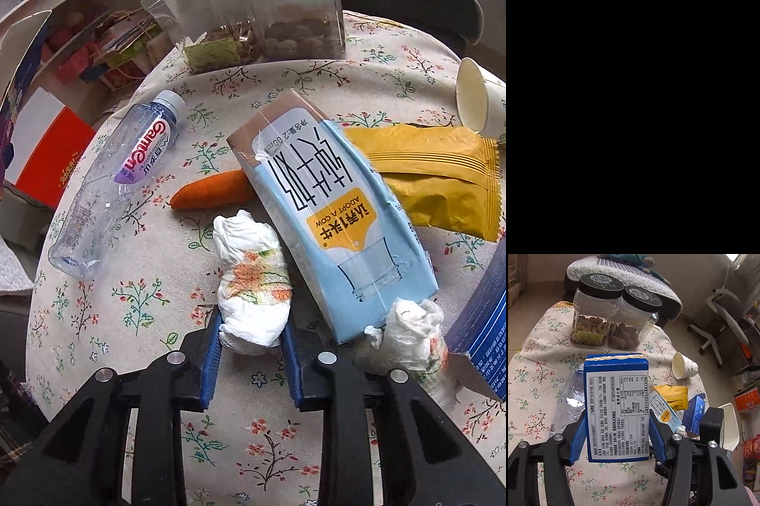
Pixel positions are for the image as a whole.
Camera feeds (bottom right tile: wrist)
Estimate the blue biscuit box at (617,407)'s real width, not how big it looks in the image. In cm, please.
5.4 cm
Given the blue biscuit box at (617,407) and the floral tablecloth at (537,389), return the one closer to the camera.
The blue biscuit box
